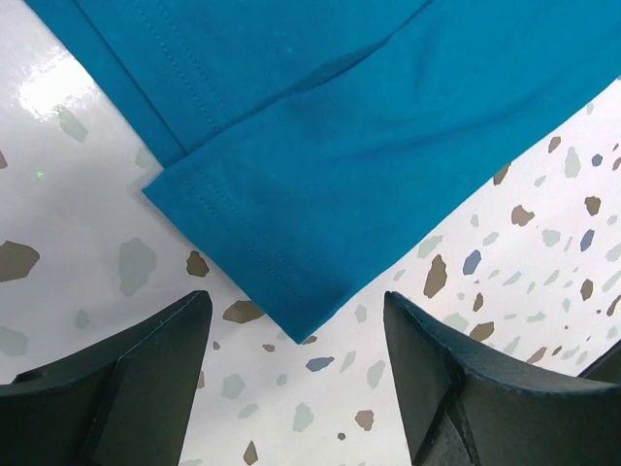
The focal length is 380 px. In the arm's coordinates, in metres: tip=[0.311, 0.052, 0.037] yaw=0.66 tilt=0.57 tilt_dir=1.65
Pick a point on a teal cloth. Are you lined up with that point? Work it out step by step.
Teal cloth: at (326, 126)
Going straight down, the gripper lands at: (277, 268)
Error right in the picture ≈ 0.022 m
Error up in the picture ≈ 0.061 m
Picture right, in the arm's axes = (cos(yaw), sin(yaw)) = (cos(0.66), sin(0.66)) = (0.790, 0.613)
Picture up, in the arm's axes = (-sin(yaw), cos(yaw)) = (-0.613, 0.790)
Move = error right × picture right + error up × picture up = 0.022 × (0.790, 0.613) + 0.061 × (-0.613, 0.790) = (-0.020, 0.062) m
Target = tip + move = (0.311, 0.052) + (-0.020, 0.062) = (0.291, 0.114) m
Length of the move = √((-0.020)² + 0.062²) = 0.065 m
Lined up (within 0.02 m)? 0.065 ≥ 0.02, so no
